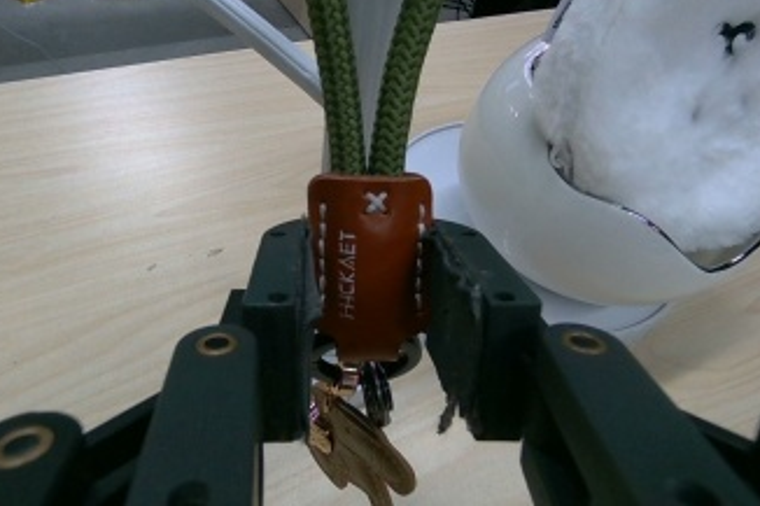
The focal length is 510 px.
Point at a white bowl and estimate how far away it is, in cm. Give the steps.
Pixel: (576, 243)
Edge pixels: (473, 108), (689, 294)
Apparent size = sqrt((689 - 473)**2 + (294 - 108)**2) = 285 px
Actual size ~ 11.5 cm
Depth = focal length * actual size / apparent size = 510 * 11.5 / 285 = 20.6 cm
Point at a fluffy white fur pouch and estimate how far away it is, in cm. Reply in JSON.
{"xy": [679, 71], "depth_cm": 17.4}
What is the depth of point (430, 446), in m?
0.207
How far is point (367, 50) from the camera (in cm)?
9.5
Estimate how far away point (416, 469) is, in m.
0.200
